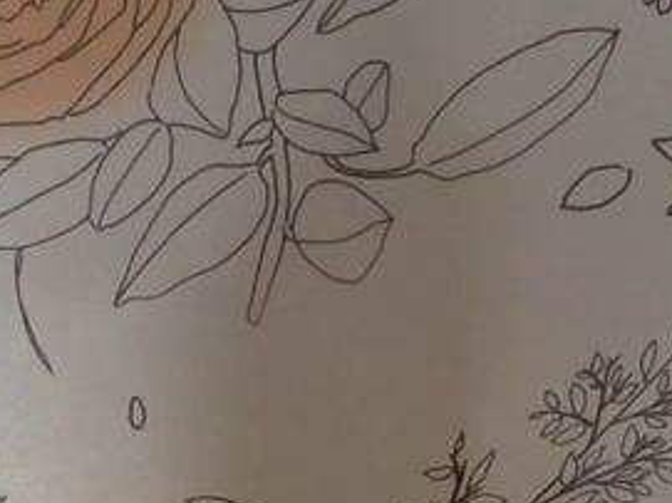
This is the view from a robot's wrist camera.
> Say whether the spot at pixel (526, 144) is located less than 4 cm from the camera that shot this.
No.
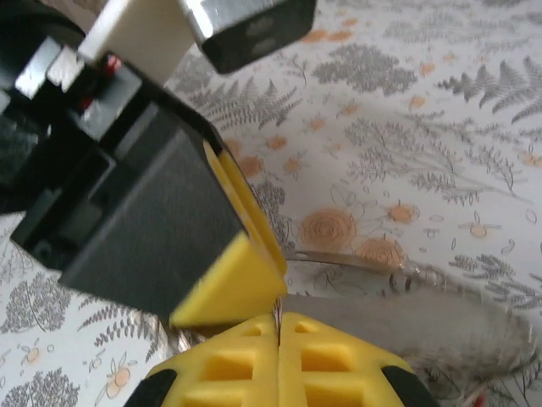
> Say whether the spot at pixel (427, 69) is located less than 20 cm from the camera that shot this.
No.
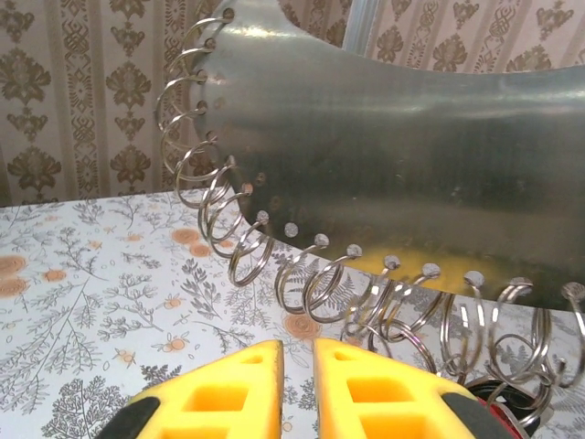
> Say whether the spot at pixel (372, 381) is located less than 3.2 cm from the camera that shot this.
No.
